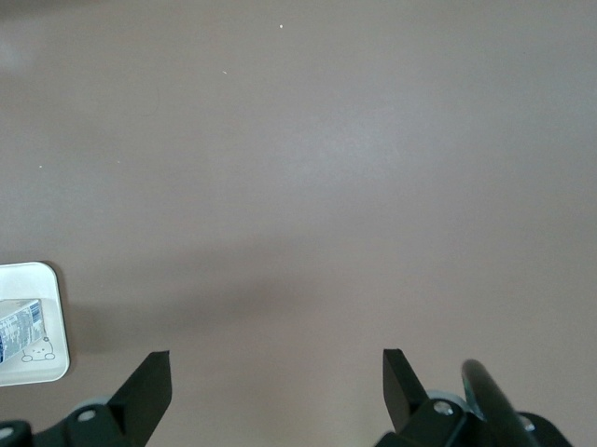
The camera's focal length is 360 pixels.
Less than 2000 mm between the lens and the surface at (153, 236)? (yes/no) yes
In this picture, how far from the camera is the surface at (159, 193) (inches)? 24.7 in
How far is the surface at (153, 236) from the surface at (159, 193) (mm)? 77 mm
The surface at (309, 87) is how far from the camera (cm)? 60.9 cm
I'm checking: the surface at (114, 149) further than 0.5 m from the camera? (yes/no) yes
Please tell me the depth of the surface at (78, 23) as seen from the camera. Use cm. 59.7 cm
